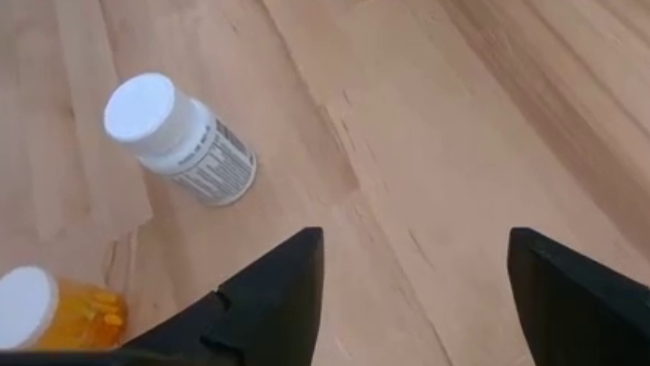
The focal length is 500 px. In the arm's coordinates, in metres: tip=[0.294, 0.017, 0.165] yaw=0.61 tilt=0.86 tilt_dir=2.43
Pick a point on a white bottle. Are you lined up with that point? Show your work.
White bottle: pixel (158, 121)
Where the gripper would land if lowered vertically: (489, 343)
Offset right in the picture ≈ -0.152 m
Offset up in the picture ≈ 0.102 m
Picture right, in the arm's axes = (cos(yaw), sin(yaw)) = (cos(0.61), sin(0.61)) = (0.820, 0.573)
Picture up, in the arm's axes = (-sin(yaw), cos(yaw)) = (-0.573, 0.820)
Move = offset right × picture right + offset up × picture up = -0.152 × (0.820, 0.573) + 0.102 × (-0.573, 0.820) = (-0.183, -0.003) m
Target = tip + move = (0.294, 0.017) + (-0.183, -0.003) = (0.111, 0.014) m
Distance to move = √((-0.183)² + (-0.003)²) = 0.183 m
Lined up (within 0.02 m)? 0.183 ≥ 0.02, so no
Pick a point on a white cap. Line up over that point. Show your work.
White cap: pixel (19, 305)
Where the gripper would land if lowered vertically: (489, 343)
Offset right in the picture ≈ -0.242 m
Offset up in the picture ≈ 0.018 m
Picture right, in the arm's axes = (cos(yaw), sin(yaw)) = (cos(0.61), sin(0.61)) = (0.820, 0.573)
Picture up, in the arm's axes = (-sin(yaw), cos(yaw)) = (-0.573, 0.820)
Move = offset right × picture right + offset up × picture up = -0.242 × (0.820, 0.573) + 0.018 × (-0.573, 0.820) = (-0.209, -0.124) m
Target = tip + move = (0.294, 0.017) + (-0.209, -0.124) = (0.085, -0.107) m
Distance to move = √((-0.209)² + (-0.124)²) = 0.243 m
Lined up to begin with (within 0.02 m)? 0.243 ≥ 0.02, so no
